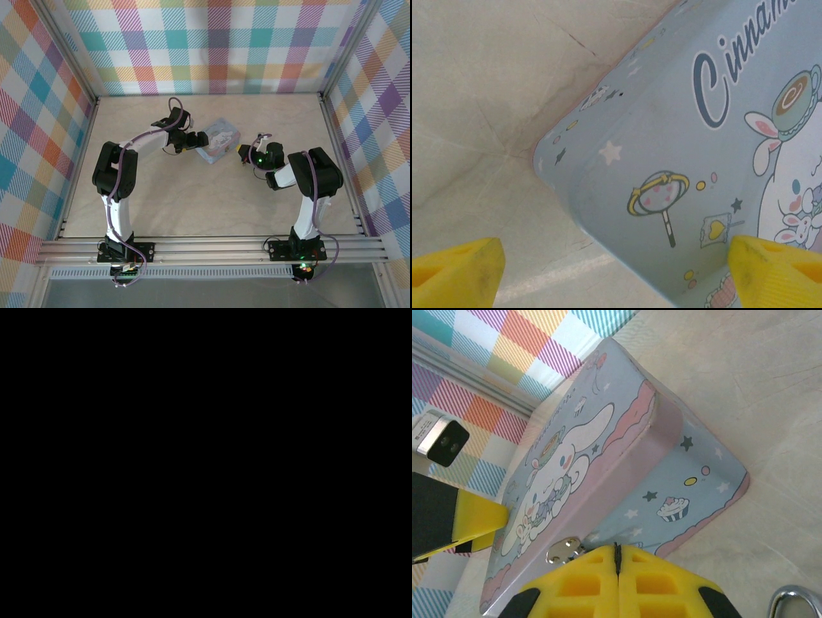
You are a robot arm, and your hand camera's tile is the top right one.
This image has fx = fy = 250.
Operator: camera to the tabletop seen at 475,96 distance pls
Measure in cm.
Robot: 11.5 centimeters or so.
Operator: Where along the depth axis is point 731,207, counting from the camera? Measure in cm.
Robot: 8.9 centimeters, roughly.
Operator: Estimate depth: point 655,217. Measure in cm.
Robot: Roughly 7.3 centimeters from the viewpoint.
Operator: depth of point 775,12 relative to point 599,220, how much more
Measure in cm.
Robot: Just about 2.2 centimeters.
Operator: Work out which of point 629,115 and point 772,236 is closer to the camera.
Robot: Looks like point 629,115.
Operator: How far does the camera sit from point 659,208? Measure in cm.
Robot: Somewhere near 7.4 centimeters.
